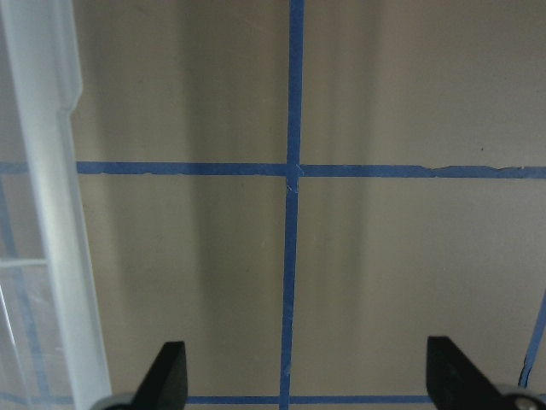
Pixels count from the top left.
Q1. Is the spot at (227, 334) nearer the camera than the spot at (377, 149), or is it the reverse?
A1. I'd say the spot at (377, 149).

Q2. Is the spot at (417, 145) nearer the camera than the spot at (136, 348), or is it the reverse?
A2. I'd say the spot at (417, 145).

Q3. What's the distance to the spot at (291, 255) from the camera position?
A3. The camera is 343 millimeters from the spot at (291, 255).

